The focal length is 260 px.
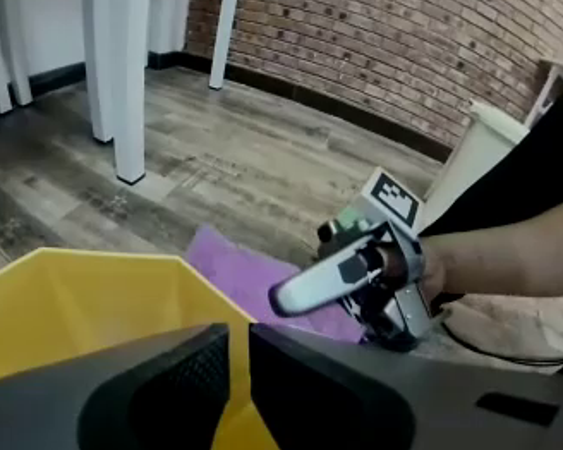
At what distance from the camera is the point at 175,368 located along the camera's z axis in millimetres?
67

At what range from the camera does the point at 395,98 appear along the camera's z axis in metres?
1.218

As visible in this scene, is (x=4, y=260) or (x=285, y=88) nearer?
(x=4, y=260)

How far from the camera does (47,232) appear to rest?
397 mm

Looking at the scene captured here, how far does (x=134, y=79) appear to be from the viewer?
0.407 metres

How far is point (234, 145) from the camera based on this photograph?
835 millimetres

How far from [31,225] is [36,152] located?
1.014 feet

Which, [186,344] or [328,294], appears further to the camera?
[328,294]

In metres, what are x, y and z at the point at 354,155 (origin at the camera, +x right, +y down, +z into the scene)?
(0.306, -0.282, 1.048)

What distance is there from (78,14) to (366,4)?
1.302 metres

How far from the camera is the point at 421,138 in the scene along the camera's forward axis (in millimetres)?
1298

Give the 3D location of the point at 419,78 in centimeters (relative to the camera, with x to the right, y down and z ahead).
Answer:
(70.9, -70.3, 112.4)

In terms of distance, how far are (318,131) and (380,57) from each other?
51.1 centimetres

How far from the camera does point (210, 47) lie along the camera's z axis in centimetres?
124.8

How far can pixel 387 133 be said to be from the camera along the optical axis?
1321 mm

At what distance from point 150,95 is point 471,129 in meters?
1.227

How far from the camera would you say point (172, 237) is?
0.504m

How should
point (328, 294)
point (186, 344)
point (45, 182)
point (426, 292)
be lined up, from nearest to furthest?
point (186, 344) → point (328, 294) → point (426, 292) → point (45, 182)

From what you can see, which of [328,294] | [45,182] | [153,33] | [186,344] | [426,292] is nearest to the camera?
[186,344]

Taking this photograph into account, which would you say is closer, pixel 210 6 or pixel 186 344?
pixel 186 344

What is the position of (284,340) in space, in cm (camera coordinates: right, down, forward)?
(0.2, 4.3, 9.4)

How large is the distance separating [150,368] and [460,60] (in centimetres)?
155.5

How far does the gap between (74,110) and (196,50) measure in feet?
2.872
